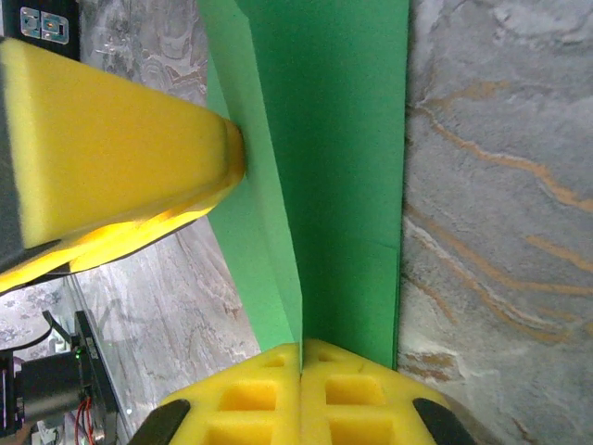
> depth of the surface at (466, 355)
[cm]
6.7 centimetres
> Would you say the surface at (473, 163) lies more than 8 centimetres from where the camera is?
no
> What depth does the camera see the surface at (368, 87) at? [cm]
7.7 centimetres
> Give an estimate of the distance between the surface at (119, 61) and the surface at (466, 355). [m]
0.296 metres
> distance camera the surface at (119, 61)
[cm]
26.7 centimetres
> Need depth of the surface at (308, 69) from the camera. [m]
0.085 metres
